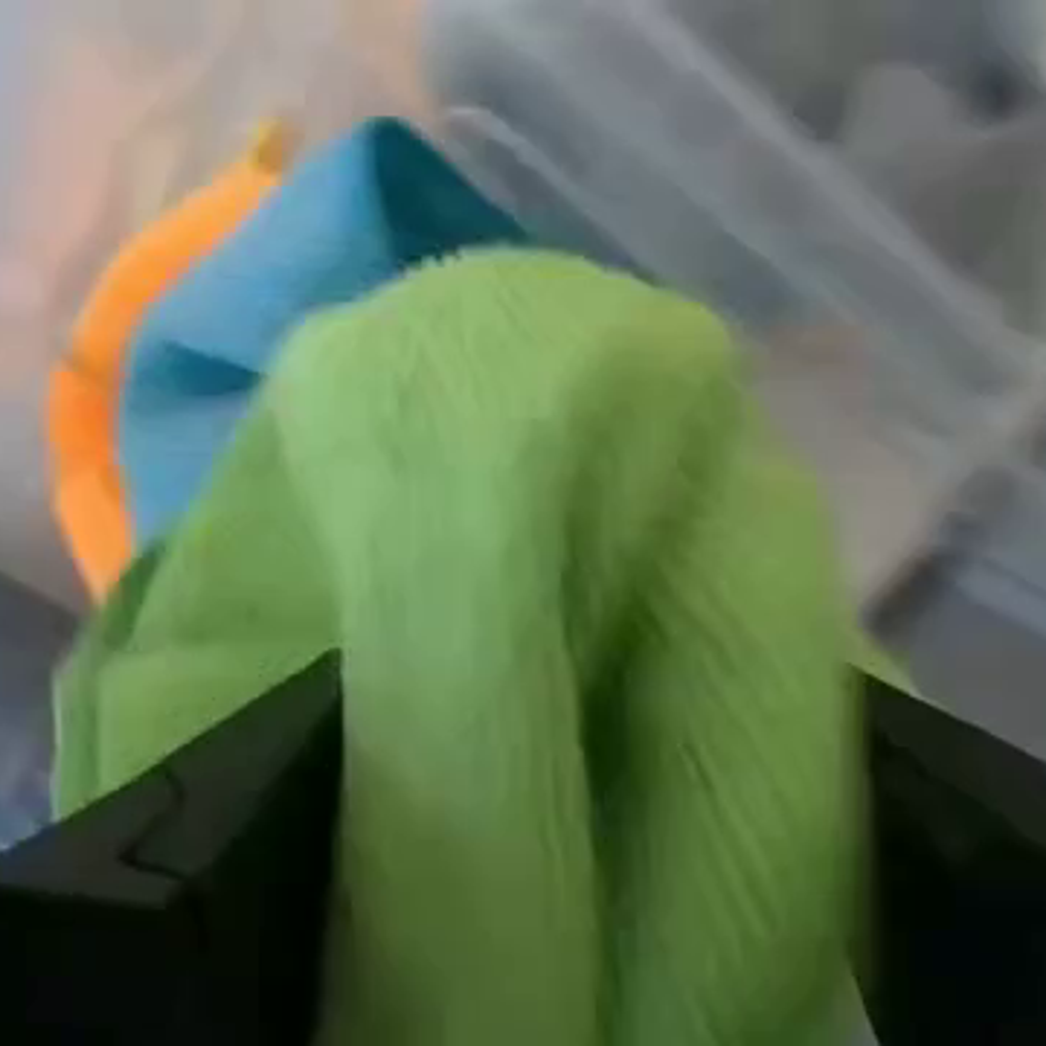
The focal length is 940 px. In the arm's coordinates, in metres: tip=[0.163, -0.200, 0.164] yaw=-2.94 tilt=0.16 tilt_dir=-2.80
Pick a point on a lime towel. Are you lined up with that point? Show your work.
Lime towel: at (553, 524)
Going straight down, the gripper lands at: (584, 695)
Gap right in the picture: about -0.008 m
Gap up in the picture: about 0.027 m
Picture right, in the arm's axes = (cos(yaw), sin(yaw)) = (cos(-2.94), sin(-2.94)) = (-0.980, -0.200)
Picture up, in the arm's axes = (-sin(yaw), cos(yaw)) = (0.200, -0.980)
Move = gap right * picture right + gap up * picture up = -0.008 * (-0.980, -0.200) + 0.027 * (0.200, -0.980) = (0.013, -0.025) m
Target = tip + move = (0.163, -0.200) + (0.013, -0.025) = (0.176, -0.225) m
Distance to move = sqrt(0.013^2 + (-0.025)^2) = 0.028 m
Lined up (within 0.02 m)? 0.028 >= 0.02, so no
